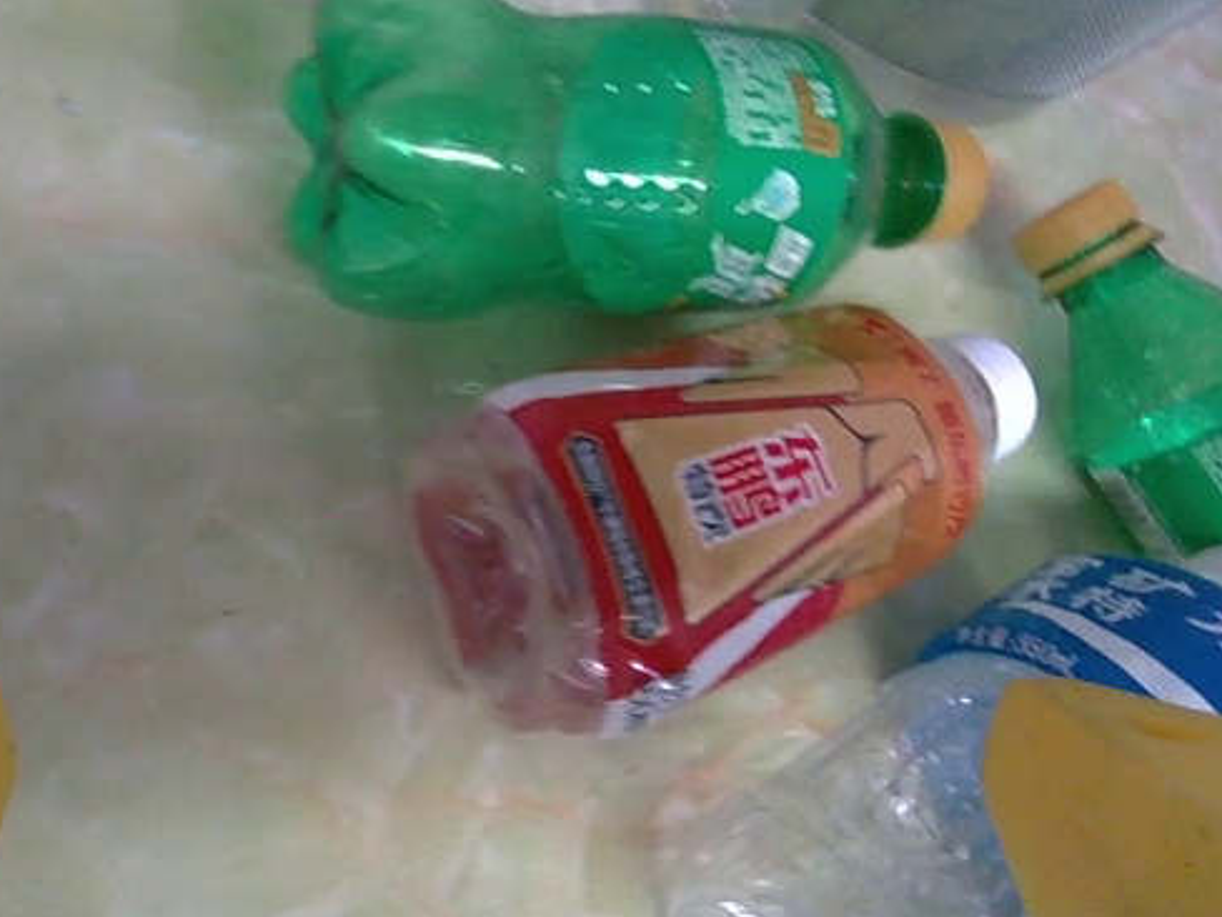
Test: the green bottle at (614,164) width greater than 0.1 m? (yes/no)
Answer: no
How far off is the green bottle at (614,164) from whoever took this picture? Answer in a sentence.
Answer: In camera coordinates, the green bottle at (614,164) has a depth of 17.2 cm.
